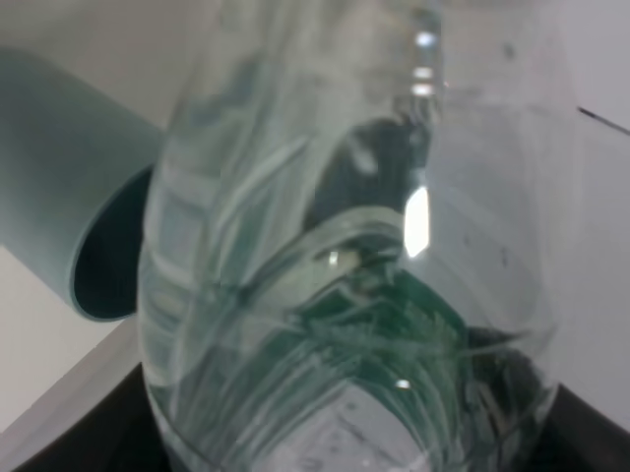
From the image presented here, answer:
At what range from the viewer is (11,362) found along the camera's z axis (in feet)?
1.171

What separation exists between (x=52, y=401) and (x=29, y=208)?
0.256 m

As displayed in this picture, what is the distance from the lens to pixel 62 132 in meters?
0.210

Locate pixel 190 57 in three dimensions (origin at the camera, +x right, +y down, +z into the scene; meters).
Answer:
(-0.075, -0.107, 0.360)

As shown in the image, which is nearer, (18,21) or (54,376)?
(18,21)

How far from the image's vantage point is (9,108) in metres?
0.217

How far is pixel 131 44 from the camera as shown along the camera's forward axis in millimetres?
316

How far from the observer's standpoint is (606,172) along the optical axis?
1.456 feet

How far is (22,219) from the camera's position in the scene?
8.20 inches

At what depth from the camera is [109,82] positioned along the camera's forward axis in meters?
0.316

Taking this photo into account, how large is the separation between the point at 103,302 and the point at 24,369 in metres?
0.173

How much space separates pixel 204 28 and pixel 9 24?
5.00 inches

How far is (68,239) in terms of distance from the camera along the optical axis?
19.9cm

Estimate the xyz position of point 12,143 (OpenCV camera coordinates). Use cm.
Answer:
(-10.6, -3.3, 21.1)

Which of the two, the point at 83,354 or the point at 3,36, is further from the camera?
the point at 83,354

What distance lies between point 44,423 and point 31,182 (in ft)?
0.898

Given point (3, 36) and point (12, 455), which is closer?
point (3, 36)

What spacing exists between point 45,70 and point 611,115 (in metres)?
0.376

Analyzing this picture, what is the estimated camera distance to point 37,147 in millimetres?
208

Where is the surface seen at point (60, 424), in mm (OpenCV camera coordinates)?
(-184, 135, 436)

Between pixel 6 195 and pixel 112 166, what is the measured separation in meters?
0.042
